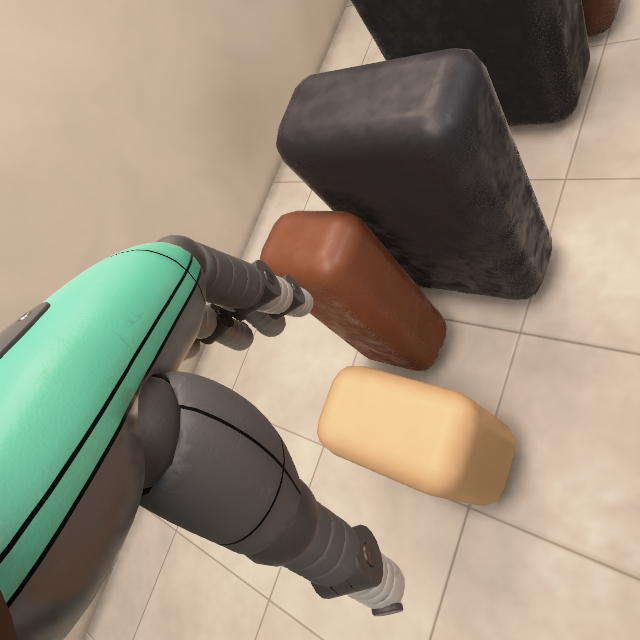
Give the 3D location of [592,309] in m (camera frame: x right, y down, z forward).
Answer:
(0.583, -0.022, 1.053)

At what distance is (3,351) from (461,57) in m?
0.747

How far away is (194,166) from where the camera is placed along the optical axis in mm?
1544

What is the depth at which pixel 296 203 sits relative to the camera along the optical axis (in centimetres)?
170.0

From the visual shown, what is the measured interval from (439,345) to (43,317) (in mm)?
1111

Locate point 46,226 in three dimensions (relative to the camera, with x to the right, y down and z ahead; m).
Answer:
(-0.691, -0.236, 1.243)

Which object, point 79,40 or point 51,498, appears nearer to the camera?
point 51,498

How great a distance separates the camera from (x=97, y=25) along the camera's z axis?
125.6 centimetres

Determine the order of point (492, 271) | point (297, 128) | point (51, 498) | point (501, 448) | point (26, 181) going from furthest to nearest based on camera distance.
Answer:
1. point (26, 181)
2. point (492, 271)
3. point (501, 448)
4. point (297, 128)
5. point (51, 498)

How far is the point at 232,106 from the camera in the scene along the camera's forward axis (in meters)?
1.616

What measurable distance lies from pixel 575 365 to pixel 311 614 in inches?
32.45

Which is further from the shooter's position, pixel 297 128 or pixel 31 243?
pixel 31 243

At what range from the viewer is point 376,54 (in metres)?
1.747

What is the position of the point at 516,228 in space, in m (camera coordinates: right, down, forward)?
(0.359, -0.167, 0.899)

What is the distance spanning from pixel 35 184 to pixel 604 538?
145.7 cm

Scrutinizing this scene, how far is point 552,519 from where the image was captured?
95.8cm

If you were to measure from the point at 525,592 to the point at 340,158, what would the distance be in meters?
0.872

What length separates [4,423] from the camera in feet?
0.243

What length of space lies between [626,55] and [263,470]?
59.77 inches

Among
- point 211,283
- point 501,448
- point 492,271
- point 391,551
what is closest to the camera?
point 211,283

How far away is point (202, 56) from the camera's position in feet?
4.924

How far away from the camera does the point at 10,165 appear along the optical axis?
1.161m

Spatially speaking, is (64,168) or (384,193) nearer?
(384,193)
